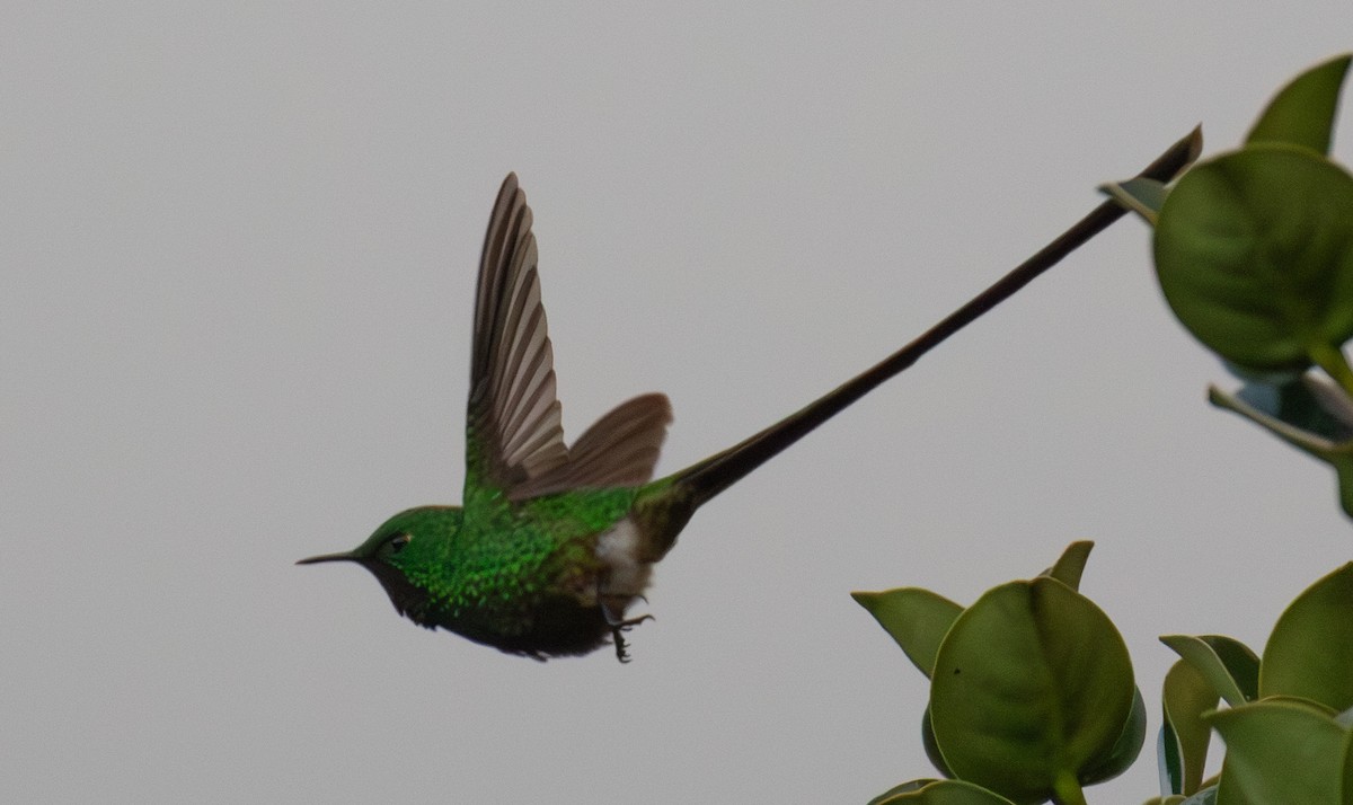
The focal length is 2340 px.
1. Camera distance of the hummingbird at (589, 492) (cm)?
Estimated at 45.9 cm.
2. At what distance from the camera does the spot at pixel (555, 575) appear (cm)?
Maybe 44.3 cm.
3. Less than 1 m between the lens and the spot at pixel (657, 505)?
yes
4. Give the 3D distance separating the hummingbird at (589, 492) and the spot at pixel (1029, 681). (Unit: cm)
roughly 16.5 cm
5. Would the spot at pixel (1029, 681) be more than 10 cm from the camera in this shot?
yes
